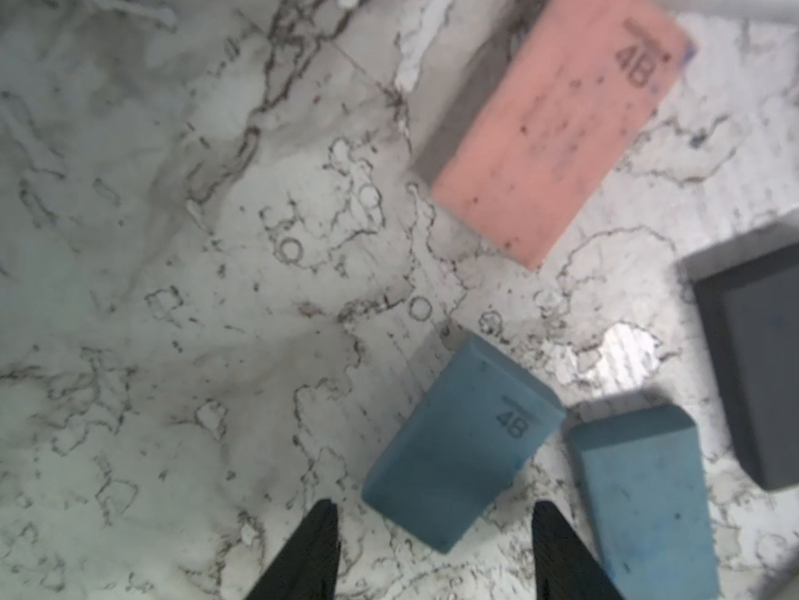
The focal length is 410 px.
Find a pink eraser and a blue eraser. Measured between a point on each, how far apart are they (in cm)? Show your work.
Pink eraser: pixel (593, 71), depth ≈ 6.6 cm
Blue eraser: pixel (488, 413), depth ≈ 8.5 cm
Difference in the image plane ≈ 5.9 cm
Depth difference = 8.5 - 6.6 = 1.9 cm
Straight-line distance = √(difference in the image plane² + depth difference²) = √(5.9² + 1.9²) = 6.2 cm
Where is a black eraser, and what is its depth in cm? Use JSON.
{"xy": [779, 306], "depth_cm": 7.5}
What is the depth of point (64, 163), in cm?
8.3
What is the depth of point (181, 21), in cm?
7.4
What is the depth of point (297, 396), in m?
0.09
